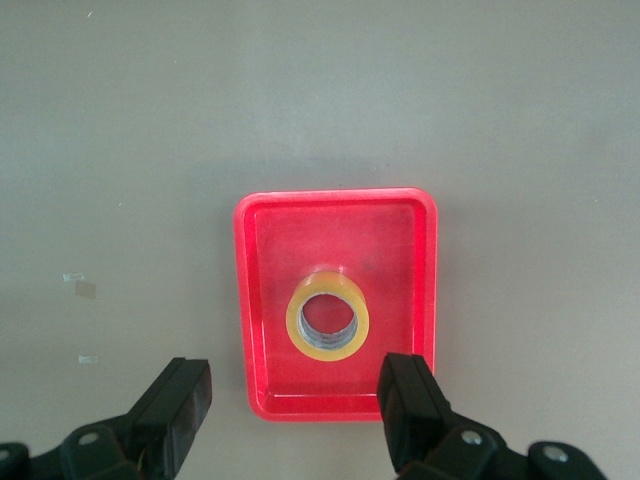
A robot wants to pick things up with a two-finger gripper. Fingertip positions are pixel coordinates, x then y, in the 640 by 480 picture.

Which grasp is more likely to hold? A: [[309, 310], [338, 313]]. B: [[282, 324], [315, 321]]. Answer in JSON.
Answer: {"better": "B", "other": "misses"}

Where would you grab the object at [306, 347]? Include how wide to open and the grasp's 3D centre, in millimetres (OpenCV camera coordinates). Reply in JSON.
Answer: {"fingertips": [[281, 309], [310, 311]], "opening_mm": 40, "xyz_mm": [-37, 96, 541]}

